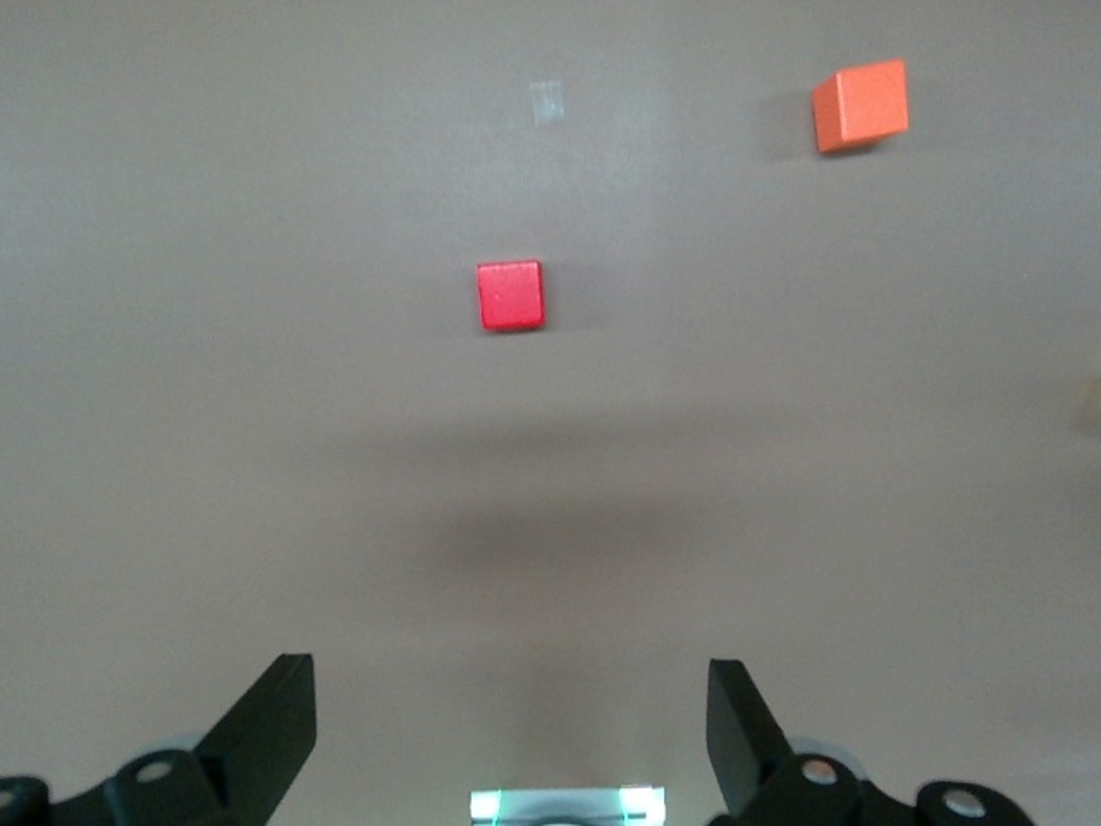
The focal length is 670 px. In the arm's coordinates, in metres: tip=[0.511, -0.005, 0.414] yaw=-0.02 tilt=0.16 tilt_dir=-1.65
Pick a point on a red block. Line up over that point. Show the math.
Red block: at (510, 284)
Going straight down, the gripper lands at: (547, 373)
Offset right in the picture ≈ -0.027 m
Offset up in the picture ≈ 0.077 m
Picture right, in the arm's axes = (cos(yaw), sin(yaw)) = (cos(-0.02), sin(-0.02)) = (1.000, -0.020)
Picture up, in the arm's axes = (-sin(yaw), cos(yaw)) = (0.020, 1.000)
Move = offset right × picture right + offset up × picture up = -0.027 × (1.000, -0.020) + 0.077 × (0.020, 1.000) = (-0.025, 0.078) m
Target = tip + move = (0.511, -0.005) + (-0.025, 0.078) = (0.486, 0.073) m
Length of the move = √((-0.025)² + 0.078²) = 0.082 m
Lined up already (within 0.02 m)? 0.082 ≥ 0.02, so no
